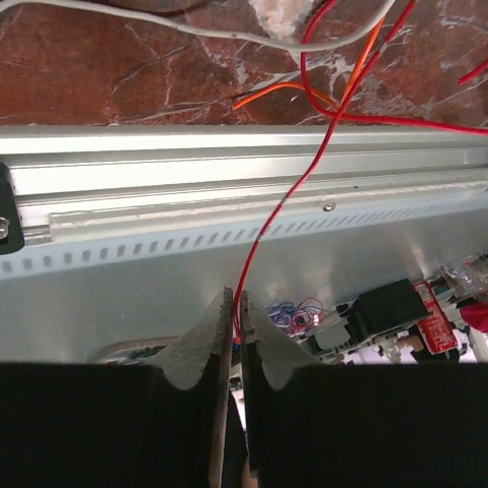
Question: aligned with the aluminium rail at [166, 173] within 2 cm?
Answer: no

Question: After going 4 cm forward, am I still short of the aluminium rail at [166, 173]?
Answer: yes

